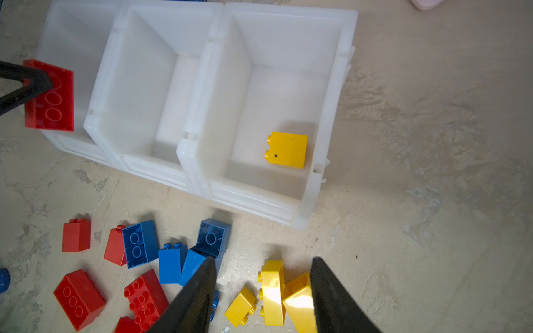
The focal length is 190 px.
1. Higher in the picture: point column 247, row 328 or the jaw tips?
the jaw tips
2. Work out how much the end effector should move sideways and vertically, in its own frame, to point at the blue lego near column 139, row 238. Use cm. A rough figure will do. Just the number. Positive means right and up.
-16, -10
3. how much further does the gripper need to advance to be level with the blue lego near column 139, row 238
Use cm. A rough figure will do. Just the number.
12
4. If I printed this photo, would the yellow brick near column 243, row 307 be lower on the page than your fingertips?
yes
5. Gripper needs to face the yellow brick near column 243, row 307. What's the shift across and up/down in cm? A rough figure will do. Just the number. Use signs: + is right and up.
-2, -14
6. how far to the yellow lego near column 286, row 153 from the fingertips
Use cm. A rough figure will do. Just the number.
12
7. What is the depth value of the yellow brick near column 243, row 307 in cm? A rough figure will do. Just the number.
21
